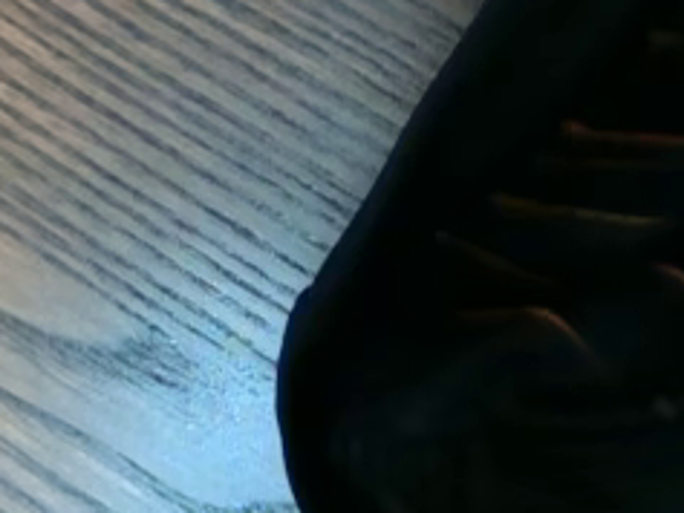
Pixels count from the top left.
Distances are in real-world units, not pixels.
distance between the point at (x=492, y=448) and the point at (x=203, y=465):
41 millimeters
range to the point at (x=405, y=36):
106 millimeters
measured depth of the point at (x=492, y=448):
115 millimeters
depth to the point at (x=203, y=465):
130 millimeters
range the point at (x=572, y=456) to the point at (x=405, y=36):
52 millimeters
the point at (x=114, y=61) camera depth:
113 millimeters
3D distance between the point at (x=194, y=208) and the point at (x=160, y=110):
13 millimeters
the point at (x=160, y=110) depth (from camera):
114 millimeters
